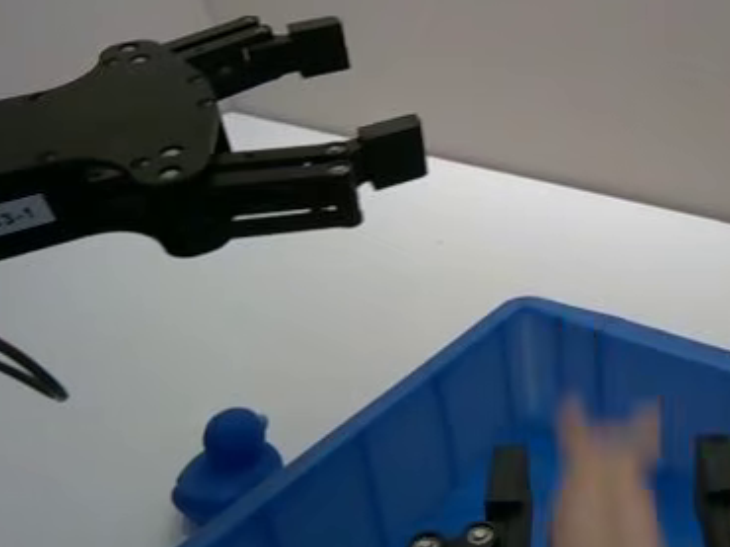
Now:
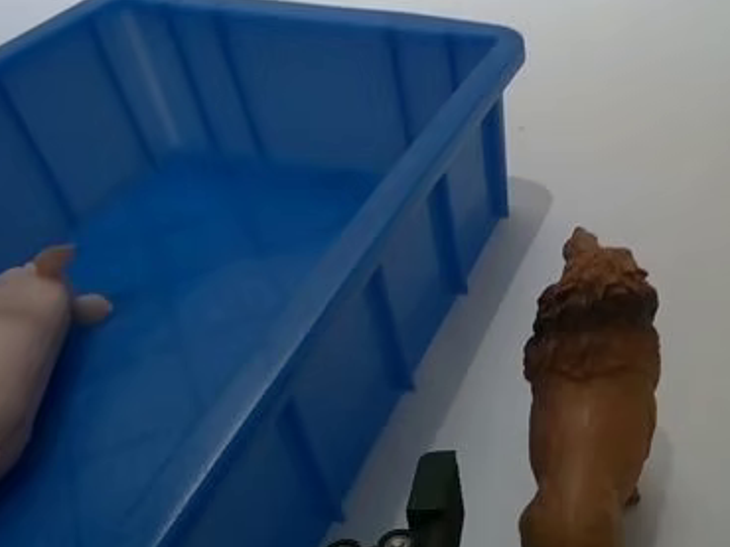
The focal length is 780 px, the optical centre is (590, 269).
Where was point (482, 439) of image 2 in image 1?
out of view
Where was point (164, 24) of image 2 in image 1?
[553, 329]
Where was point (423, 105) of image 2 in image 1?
out of view
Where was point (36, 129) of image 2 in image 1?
[451, 410]
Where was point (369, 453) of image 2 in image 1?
out of view
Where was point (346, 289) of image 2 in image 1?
out of view
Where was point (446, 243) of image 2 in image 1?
out of view
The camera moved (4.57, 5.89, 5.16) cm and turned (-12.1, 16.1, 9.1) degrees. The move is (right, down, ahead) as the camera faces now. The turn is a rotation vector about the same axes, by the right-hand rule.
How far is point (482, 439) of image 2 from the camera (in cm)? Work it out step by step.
In image 1: out of view, so can't triangulate
Estimated depth ≈ 23.3 cm
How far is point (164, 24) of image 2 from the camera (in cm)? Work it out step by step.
In image 1: (553, 329)
Lens distortion: small
With the camera's turn undone = (553, 329) rotated by (12.1, -16.1, -9.1) degrees = (321, 186)
Shift in y = 186 − 24 = 162 px
Pixels from centre = 186 − 269 = -83 px
Depth = (focal length × move down − pixels from centre × move ahead) ÷ shift = (780 × 5.89 − (-83) × 5.16) ÷ 162 = (4594.2 − (-428.28)) ÷ 162 = 5022.48 ÷ 162 = 31.0 cm
